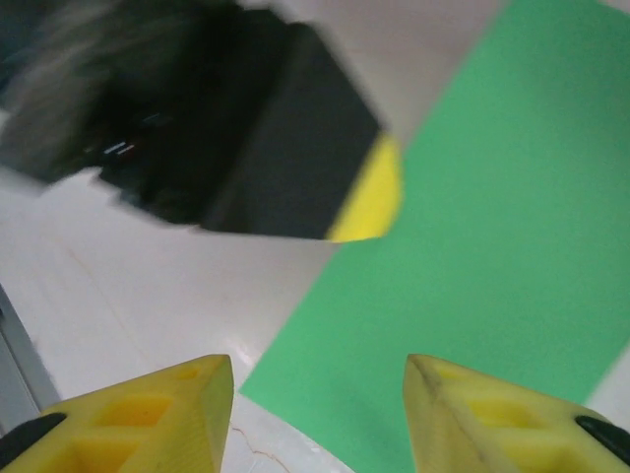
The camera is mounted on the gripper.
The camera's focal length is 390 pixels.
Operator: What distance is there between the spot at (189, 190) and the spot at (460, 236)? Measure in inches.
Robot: 4.5 inches
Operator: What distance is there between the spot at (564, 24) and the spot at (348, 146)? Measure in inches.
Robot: 5.4 inches
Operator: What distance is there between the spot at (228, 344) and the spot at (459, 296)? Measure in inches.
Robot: 4.3 inches
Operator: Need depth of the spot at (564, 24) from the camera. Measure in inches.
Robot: 6.6 inches
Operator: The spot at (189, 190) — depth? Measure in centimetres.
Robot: 9.5 centimetres
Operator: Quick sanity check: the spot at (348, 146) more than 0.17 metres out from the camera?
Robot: No
